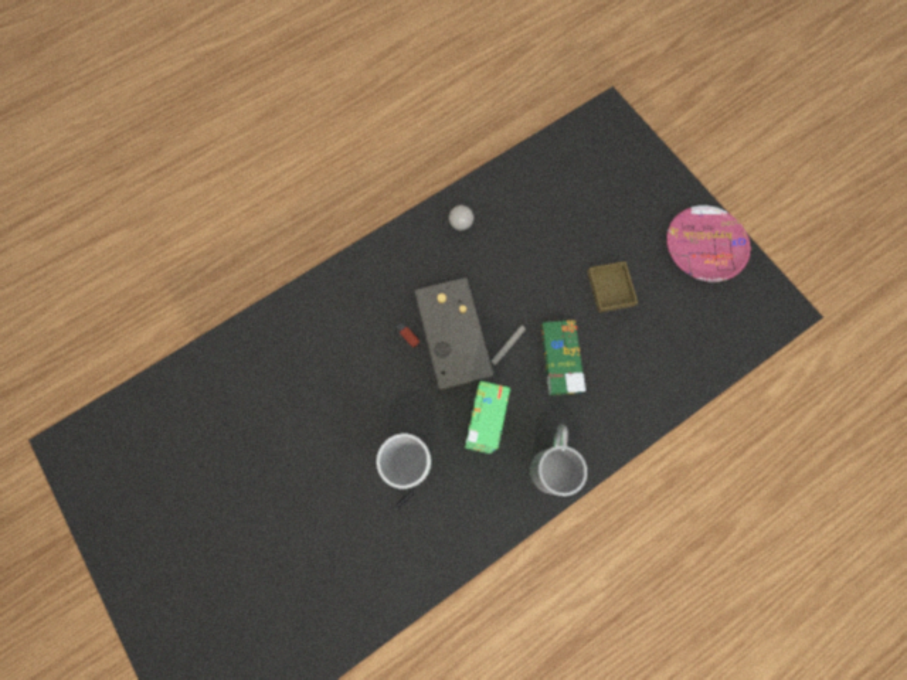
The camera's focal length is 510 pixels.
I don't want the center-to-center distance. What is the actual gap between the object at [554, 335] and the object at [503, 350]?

approx. 2.7 cm

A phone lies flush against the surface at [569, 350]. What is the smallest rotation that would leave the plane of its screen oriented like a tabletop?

approx. 0 deg

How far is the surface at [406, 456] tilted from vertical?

approx. 90 deg

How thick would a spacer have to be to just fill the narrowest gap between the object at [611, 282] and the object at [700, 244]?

approx. 8.4 cm

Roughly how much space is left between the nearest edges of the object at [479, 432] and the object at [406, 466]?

approx. 5.6 cm

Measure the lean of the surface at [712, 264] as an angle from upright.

approx. 89 deg

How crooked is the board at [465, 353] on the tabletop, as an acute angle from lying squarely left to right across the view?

approx. 76 deg

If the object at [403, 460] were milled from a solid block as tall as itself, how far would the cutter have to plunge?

approx. 9.8 cm

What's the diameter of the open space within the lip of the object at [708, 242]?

approx. 13.8 cm

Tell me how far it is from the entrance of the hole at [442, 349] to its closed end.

approx. 1.1 cm

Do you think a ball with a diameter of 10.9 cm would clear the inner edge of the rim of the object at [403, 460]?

nope

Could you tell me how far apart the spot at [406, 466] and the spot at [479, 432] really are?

approx. 20.1 cm

